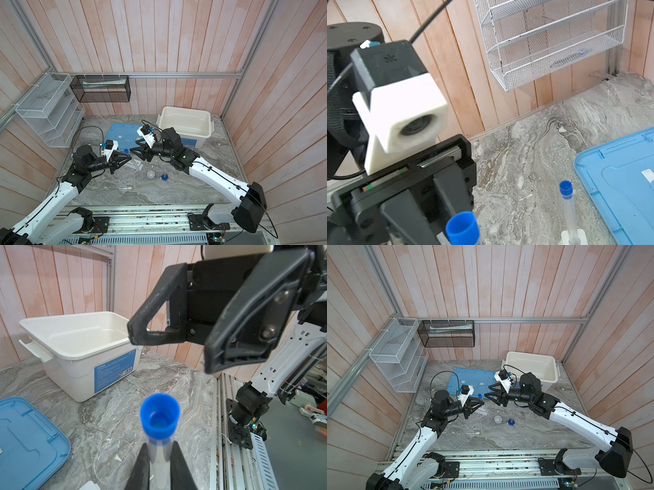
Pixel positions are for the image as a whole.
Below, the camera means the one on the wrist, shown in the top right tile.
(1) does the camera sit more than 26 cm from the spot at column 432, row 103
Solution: No.
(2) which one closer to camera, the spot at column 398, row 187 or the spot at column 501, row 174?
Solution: The spot at column 398, row 187.
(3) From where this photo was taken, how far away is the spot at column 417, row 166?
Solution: 17.8 cm.
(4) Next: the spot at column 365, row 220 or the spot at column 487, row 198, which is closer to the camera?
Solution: The spot at column 365, row 220.
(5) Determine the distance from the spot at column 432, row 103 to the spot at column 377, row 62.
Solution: 3.3 cm.
